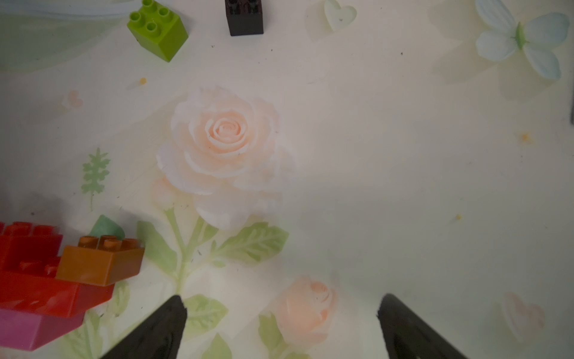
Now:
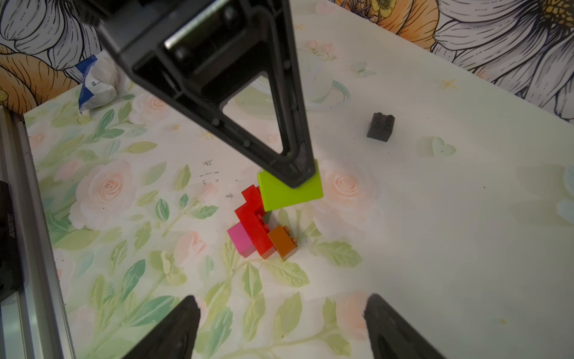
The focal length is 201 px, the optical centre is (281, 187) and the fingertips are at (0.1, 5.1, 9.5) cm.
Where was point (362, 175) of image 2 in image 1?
[246, 105]
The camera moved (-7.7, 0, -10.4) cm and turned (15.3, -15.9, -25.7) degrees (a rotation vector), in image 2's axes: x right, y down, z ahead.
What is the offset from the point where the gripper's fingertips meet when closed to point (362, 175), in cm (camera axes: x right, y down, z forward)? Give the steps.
Match in image 1: (246, 105)
Lens distortion: small
Corrected for the turn = (246, 105) rotated by (-15.3, 15.9, 25.7) degrees = (326, 166)
Parallax in x = 326 - 362 = -36 px
Pixels from centre = 326 - 281 = 45 px
Depth = (focal length * move right - pixels from centre * move ahead) / parallax = (201 * (-7.7) - 45 * (-10.4)) / (-36) = (-1547.7 - (-468)) / (-36) = -1079.7 / (-36) = 30.0 cm
Right of the camera ≈ 12.1 cm
Down from the camera ≈ -1.6 cm
Offset = (right, down, depth) - fingertips = (12.1, -1.6, 30.0) - (0.1, 5.1, 9.5) = (12.0, -6.7, 20.5) cm
Between the fingers? no
